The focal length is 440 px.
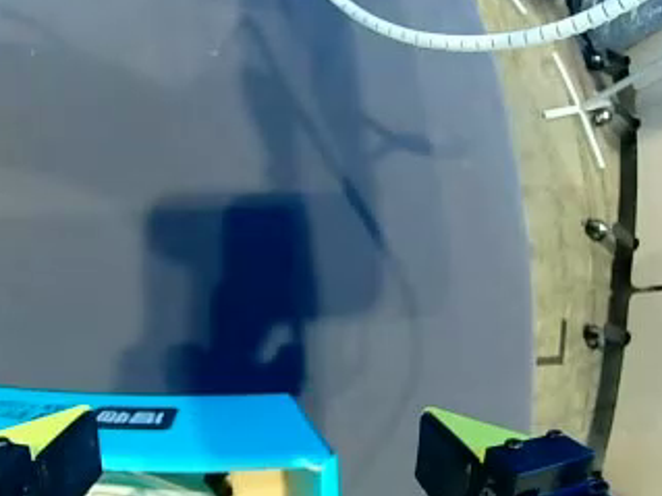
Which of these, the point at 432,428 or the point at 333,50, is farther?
the point at 333,50

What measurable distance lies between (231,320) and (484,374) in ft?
0.745

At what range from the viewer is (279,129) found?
352 mm

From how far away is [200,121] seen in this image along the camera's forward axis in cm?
33.8

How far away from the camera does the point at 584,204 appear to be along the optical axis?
1393 millimetres

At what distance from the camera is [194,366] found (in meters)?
0.312

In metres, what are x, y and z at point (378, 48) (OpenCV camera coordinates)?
(0.050, -0.188, 0.386)

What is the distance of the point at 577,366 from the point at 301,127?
4.563ft

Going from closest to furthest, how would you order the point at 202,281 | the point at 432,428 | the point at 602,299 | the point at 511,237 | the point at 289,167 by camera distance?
the point at 432,428 → the point at 202,281 → the point at 289,167 → the point at 511,237 → the point at 602,299

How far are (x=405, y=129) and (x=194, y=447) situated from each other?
307 millimetres

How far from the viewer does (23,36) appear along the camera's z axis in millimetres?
308

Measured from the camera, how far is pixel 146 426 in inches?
8.54

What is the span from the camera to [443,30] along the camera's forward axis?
40.8 cm

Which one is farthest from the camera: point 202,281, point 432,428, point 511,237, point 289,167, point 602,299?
point 602,299

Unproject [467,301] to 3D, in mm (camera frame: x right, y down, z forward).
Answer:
(121, 47, 372)

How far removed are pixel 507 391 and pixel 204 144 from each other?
13.60 inches

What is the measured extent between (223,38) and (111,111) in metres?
0.119

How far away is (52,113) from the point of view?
0.308 m

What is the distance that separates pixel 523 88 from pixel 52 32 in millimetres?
1482

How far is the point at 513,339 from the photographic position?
0.379 metres

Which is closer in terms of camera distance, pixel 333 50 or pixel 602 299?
pixel 333 50

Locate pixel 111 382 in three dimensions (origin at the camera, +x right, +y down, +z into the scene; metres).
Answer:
(-0.165, 0.105, 0.294)

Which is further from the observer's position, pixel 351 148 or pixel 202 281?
pixel 351 148
